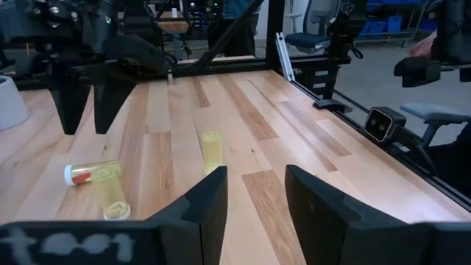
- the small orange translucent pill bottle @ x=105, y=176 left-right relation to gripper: Left
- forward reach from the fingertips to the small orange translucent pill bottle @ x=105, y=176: 11cm
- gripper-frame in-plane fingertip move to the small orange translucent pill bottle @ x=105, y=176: Left 14cm / down 6cm
